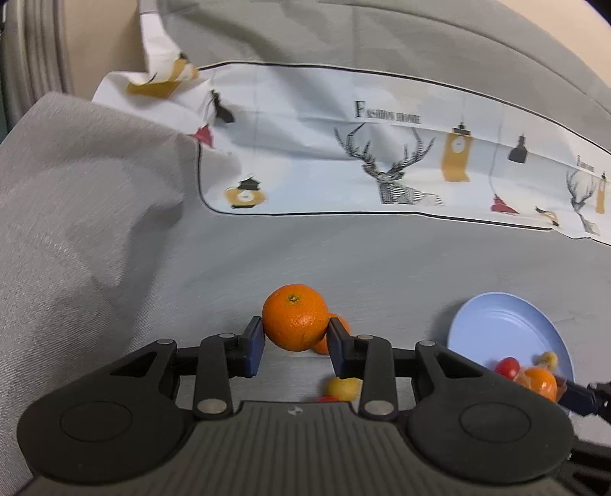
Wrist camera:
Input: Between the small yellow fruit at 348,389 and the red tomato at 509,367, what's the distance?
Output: 17 cm
